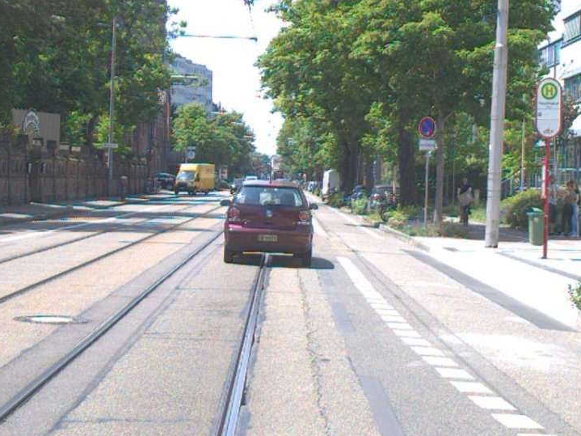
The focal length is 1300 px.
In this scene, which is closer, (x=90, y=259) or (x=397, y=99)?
(x=90, y=259)

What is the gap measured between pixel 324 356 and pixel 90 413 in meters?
3.35

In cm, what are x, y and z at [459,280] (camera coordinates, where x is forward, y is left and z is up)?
(2274, -293, -102)

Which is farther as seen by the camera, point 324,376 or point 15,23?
point 15,23

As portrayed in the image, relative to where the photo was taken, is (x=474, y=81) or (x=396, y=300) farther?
(x=474, y=81)

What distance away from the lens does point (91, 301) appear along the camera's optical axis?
15.7 meters

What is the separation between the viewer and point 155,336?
41.2 feet

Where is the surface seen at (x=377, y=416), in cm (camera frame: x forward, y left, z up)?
(865, -57, -124)

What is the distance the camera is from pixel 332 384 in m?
9.69

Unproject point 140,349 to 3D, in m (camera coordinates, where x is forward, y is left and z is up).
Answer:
(11.43, 1.31, -1.10)

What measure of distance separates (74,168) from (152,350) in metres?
60.0

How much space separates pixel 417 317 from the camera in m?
15.2

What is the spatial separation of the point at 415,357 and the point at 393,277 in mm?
10050

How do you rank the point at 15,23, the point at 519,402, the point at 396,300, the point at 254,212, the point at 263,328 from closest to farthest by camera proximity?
1. the point at 519,402
2. the point at 263,328
3. the point at 396,300
4. the point at 254,212
5. the point at 15,23

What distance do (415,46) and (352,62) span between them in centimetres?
1002

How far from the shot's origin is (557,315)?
16951 millimetres

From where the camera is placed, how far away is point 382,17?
39.4 meters

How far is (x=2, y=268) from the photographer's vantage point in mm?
20906

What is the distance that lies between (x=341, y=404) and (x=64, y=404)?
6.10ft

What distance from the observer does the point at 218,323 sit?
44.8ft

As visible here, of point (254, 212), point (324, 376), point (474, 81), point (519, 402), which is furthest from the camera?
point (474, 81)

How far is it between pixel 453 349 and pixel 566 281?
335 inches

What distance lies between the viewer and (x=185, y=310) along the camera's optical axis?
15152 mm
